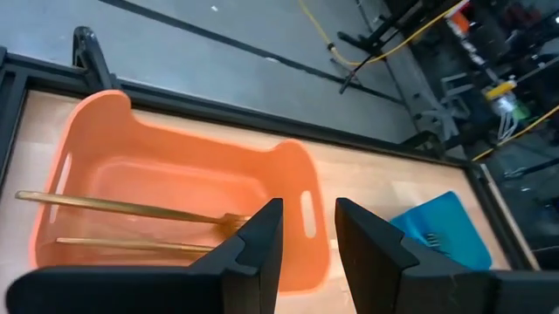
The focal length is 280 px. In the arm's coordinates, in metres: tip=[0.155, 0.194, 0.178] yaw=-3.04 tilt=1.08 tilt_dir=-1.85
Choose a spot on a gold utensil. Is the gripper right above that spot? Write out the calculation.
Gold utensil: pixel (115, 243)
Spot straight below the gripper: (169, 287)
Error right in the image: about -0.050 m
Error up in the image: about 0.019 m
Image right, in the arm's axes = (cos(yaw), sin(yaw)) = (cos(-3.04), sin(-3.04)) = (-0.995, -0.101)
Image up, in the arm's axes = (-sin(yaw), cos(yaw)) = (0.101, -0.995)
Move = error right * image right + error up * image up = -0.050 * (-0.995, -0.101) + 0.019 * (0.101, -0.995) = (0.052, -0.014) m
Goal = tip + move = (0.155, 0.194) + (0.052, -0.014) = (0.207, 0.180) m
Length of the move = sqrt(0.052^2 + (-0.014)^2) = 0.054 m
Lined up (within 0.02 m)? 0.054 >= 0.02, so no
